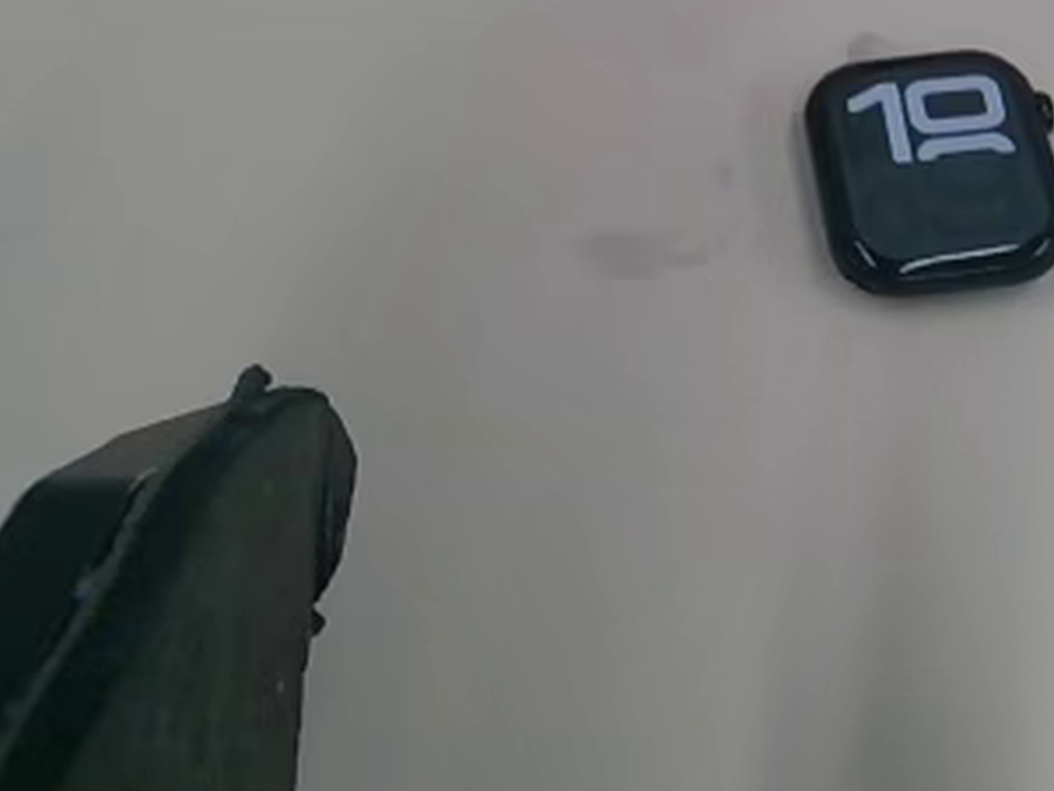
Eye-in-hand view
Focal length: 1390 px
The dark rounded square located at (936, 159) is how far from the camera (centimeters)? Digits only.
20.3
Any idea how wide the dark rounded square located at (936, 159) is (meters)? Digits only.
0.034
